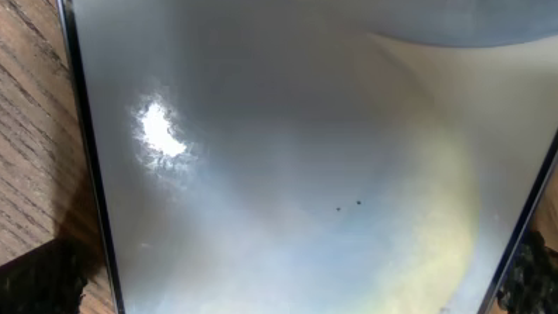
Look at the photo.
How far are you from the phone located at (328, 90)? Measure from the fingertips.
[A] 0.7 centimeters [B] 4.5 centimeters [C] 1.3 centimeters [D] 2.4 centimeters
B
